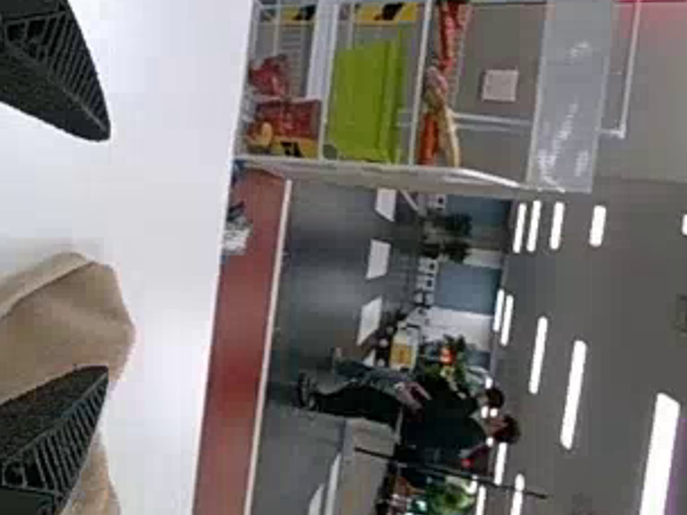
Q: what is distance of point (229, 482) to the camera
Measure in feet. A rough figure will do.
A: ~9 feet
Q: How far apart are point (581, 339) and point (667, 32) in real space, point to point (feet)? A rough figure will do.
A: ~16 feet
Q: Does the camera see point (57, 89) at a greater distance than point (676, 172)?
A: no
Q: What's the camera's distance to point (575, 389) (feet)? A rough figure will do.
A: ~20 feet
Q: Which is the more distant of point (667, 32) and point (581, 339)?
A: point (581, 339)
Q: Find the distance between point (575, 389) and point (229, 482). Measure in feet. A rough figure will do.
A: ~15 feet
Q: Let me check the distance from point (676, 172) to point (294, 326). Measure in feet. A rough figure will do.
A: ~8 feet
